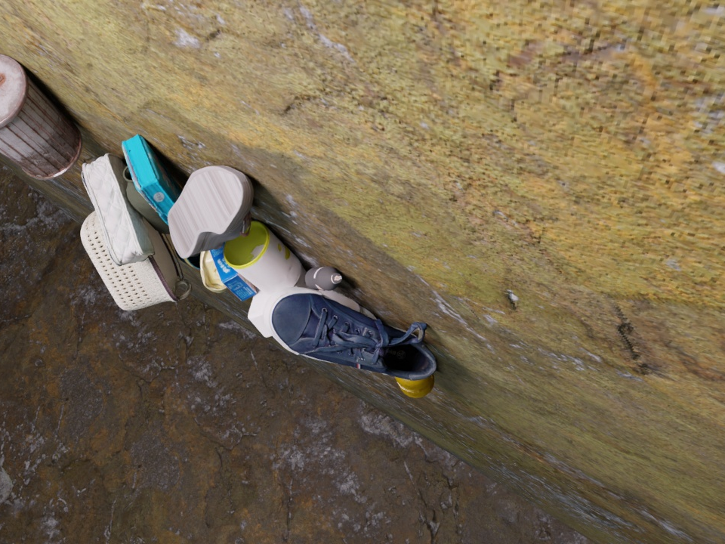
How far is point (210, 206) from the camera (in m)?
0.909
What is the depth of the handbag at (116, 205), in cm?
124.0
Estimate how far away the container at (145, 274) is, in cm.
142.8
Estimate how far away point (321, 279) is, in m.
1.041
